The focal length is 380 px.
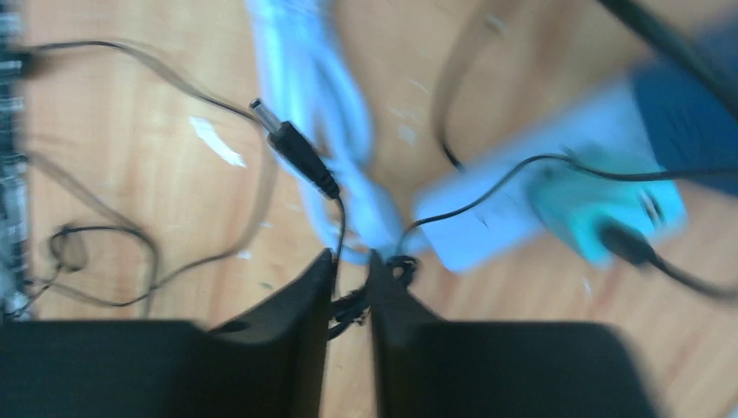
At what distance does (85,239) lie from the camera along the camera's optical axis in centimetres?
23.7

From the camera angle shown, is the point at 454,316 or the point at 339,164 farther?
the point at 454,316

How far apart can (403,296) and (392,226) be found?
0.352 feet

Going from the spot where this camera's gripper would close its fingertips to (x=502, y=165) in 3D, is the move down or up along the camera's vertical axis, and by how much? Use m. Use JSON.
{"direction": "up", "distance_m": 0.040}

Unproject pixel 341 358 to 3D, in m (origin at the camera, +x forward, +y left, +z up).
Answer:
(0.267, 0.017, -0.108)

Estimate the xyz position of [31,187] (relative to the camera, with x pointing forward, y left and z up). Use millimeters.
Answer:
(225, 202, 12)

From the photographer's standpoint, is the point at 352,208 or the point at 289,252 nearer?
the point at 352,208

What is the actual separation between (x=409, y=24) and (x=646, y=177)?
0.125m

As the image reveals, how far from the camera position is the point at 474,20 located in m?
0.185

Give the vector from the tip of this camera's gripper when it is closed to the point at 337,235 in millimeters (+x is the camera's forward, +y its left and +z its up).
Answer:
(71, 11, 3)

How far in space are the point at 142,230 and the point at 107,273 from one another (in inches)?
1.77

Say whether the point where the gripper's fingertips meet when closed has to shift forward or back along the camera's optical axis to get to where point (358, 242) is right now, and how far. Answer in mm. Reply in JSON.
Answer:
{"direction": "forward", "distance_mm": 66}

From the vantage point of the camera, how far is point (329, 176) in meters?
0.189

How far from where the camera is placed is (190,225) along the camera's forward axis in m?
0.231

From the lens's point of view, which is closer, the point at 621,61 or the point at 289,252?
the point at 621,61

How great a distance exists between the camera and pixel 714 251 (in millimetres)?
228

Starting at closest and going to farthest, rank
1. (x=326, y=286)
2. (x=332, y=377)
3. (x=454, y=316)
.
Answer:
(x=326, y=286)
(x=454, y=316)
(x=332, y=377)

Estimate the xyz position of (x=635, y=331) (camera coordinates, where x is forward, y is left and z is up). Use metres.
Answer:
(0.252, -0.183, -0.084)

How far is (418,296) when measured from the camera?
246 mm

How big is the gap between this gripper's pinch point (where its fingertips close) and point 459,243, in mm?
72

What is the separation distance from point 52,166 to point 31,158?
0.039ft

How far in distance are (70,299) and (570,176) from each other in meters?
0.315

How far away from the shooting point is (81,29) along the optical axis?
191 mm

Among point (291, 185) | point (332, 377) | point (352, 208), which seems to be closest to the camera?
point (352, 208)

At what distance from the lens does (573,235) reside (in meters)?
0.146

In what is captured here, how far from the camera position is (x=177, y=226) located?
0.232 m

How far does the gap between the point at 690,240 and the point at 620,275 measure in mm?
44
